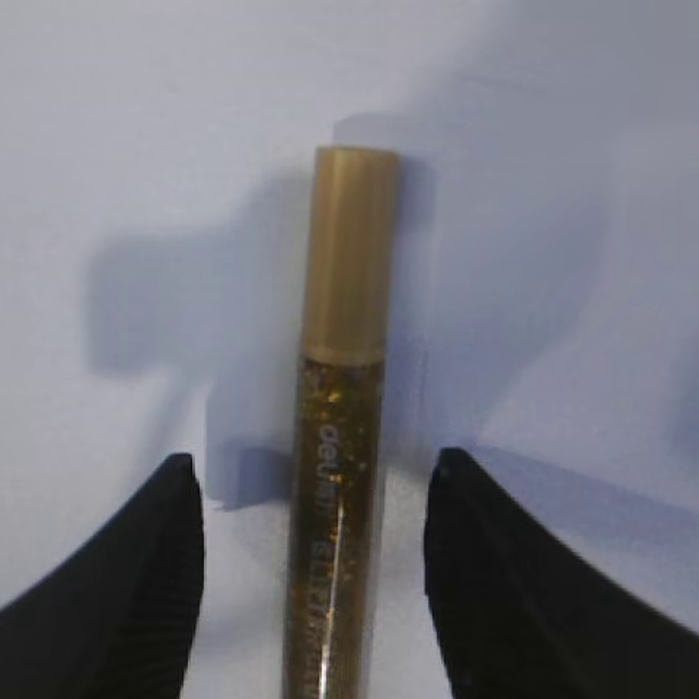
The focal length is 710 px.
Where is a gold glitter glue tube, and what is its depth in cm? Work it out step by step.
Location: (341, 367)
Edge pixels: (296, 421), (379, 427)
Size in pixels = √((379 - 296)² + (427 - 421)²) = 83 px
Actual size ≈ 1.3 cm
Depth = focal length × actual size / size in pixels = 710 × 1.3 / 83 = 11.1 cm
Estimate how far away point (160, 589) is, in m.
0.091
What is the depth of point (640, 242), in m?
0.112
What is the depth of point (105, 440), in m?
0.138
